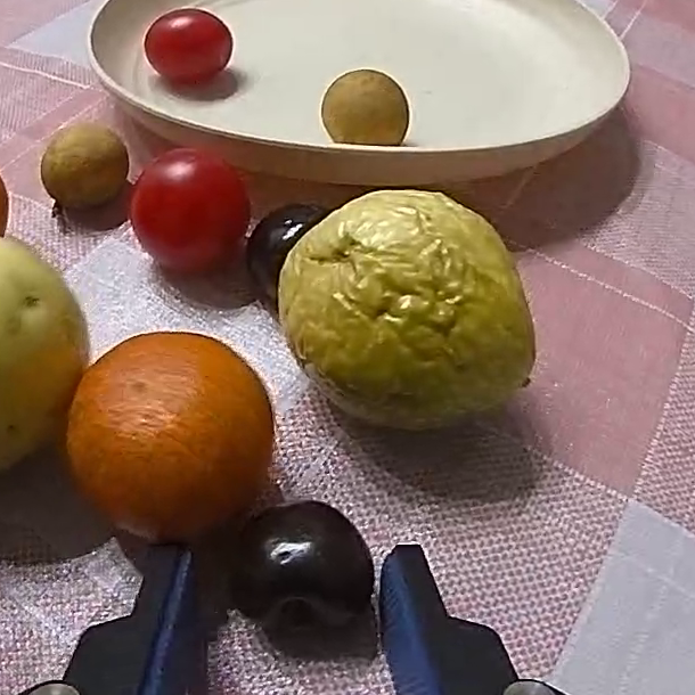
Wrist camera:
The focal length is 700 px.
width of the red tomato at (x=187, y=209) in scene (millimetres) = 30
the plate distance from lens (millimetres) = 246
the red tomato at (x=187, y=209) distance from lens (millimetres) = 166
